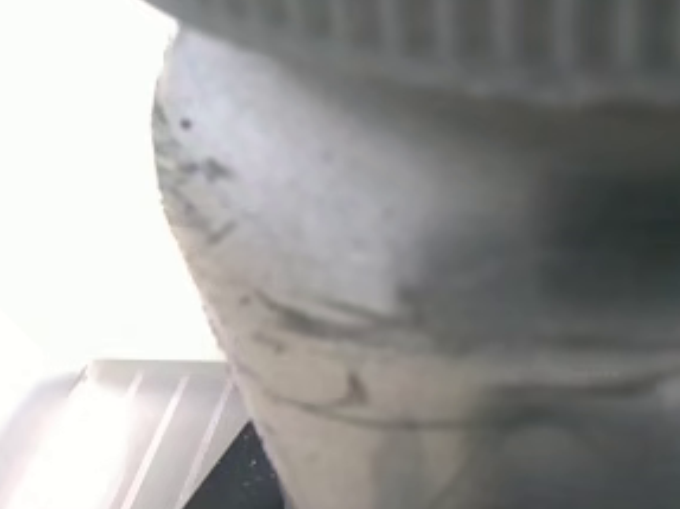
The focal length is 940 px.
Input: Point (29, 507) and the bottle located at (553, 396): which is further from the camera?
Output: point (29, 507)
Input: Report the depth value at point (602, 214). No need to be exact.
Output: 5 cm
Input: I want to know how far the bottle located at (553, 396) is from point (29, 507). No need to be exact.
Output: 21 cm
